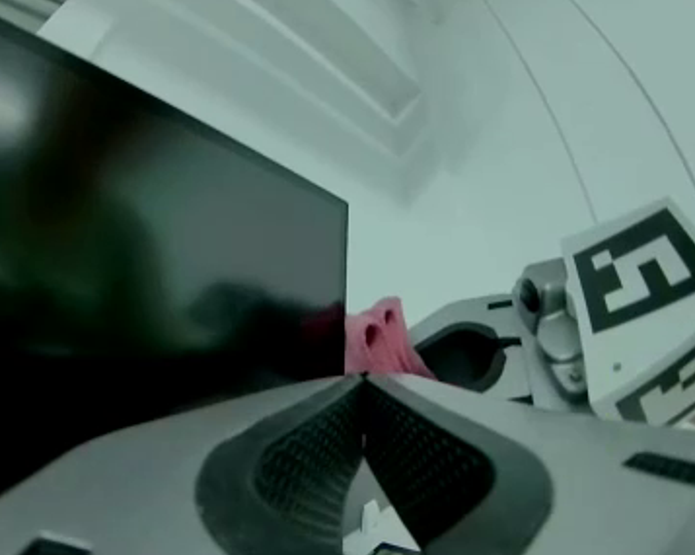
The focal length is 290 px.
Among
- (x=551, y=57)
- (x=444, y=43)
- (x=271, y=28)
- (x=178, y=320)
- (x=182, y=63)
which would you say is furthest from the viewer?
(x=444, y=43)

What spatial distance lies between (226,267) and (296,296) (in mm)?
41

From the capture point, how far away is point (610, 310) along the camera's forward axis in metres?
0.09

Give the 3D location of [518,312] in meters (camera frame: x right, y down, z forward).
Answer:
(0.092, 0.021, 0.147)

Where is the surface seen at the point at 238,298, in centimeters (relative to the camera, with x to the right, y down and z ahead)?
(-4.6, 1.0, 12.2)

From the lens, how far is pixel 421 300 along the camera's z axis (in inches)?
34.97

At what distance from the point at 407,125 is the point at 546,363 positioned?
1052 mm

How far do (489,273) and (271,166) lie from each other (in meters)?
0.80

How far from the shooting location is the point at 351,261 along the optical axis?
70.2 centimetres

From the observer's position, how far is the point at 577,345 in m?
0.11

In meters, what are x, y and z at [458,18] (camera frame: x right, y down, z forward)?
(0.493, -1.125, 0.935)

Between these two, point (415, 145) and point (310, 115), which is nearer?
point (310, 115)

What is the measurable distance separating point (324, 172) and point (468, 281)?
515 millimetres

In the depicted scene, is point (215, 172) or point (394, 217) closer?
point (215, 172)

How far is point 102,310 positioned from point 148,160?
0.06 m

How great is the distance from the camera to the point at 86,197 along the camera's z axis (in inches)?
3.01

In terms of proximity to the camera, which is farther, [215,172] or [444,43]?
[444,43]

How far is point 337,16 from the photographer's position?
0.64 m

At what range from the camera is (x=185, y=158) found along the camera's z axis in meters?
0.10

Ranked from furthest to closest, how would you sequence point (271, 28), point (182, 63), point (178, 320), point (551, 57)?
point (551, 57) > point (271, 28) > point (182, 63) > point (178, 320)

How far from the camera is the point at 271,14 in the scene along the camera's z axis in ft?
1.93

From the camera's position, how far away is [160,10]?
0.37 m

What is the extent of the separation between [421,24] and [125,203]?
155.0cm
